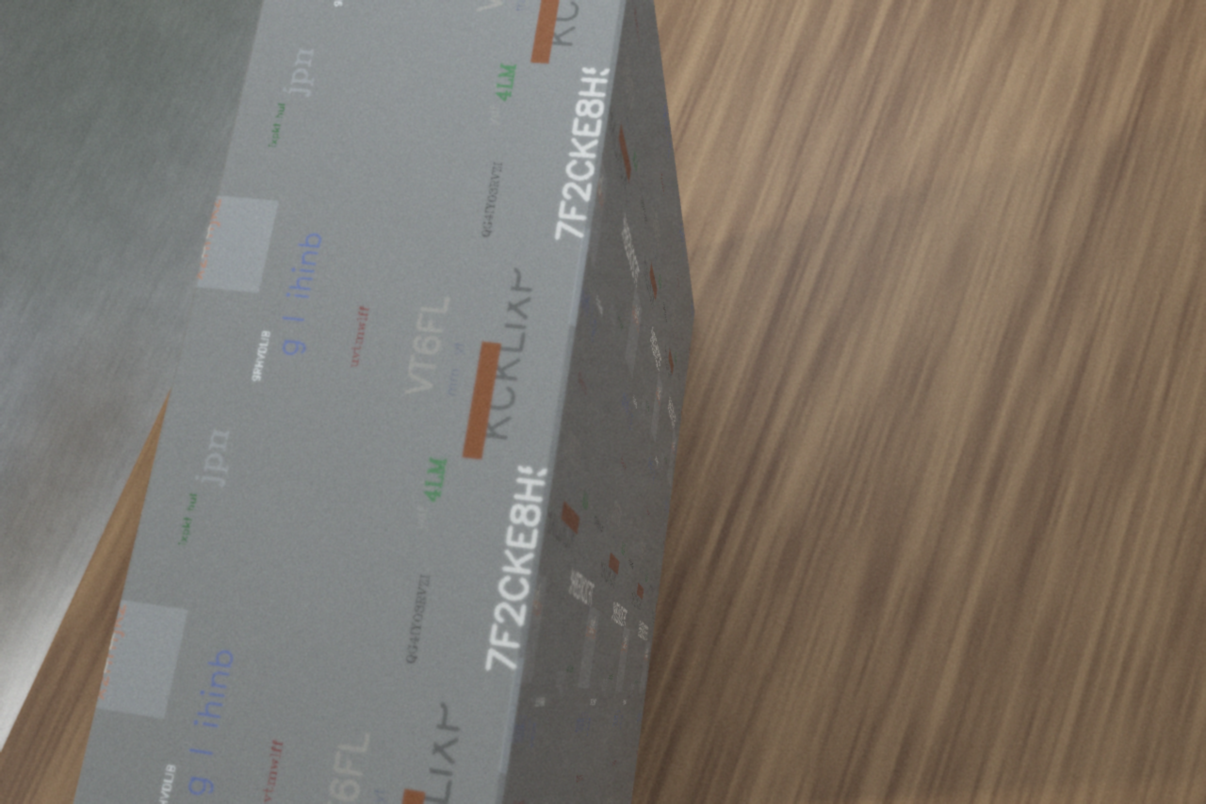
Find the difference in distance from the camera, the point at (655, 52) versus the point at (461, 573). Report lengths in mm.

62

Where along the depth axis is the point at (771, 59), counting from the camera? Report lengths in mm.

417

Depth of the point at (293, 252) from the viewer? Report lengths in mm.

184

The point at (662, 165) to the point at (293, 252), how far? Report lengths in mm.

104

Which is the more distant of the point at (662, 165) and the point at (676, 465)?

point at (676, 465)

Judging from the image, how far is the point at (676, 465) from the point at (771, 59)? Report lengths in mm.

151

What's the distance from my viewpoint to the point at (1060, 501)? Report lengths in mm.

367

